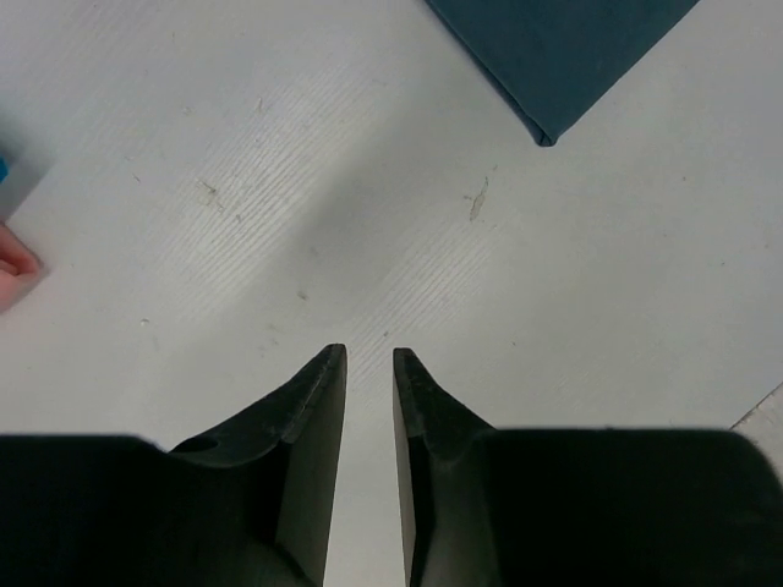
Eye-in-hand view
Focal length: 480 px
Which way is the cloth at x=553, y=55 from the fingertips, left or right, and how far?
[A] right: 106 mm
[B] left: 106 mm
A
Approach-axis distance from fingertips to the cloth at x=553, y=55, please.
[A] 134 mm
[B] 348 mm
[C] 83 mm
[D] 216 mm
D
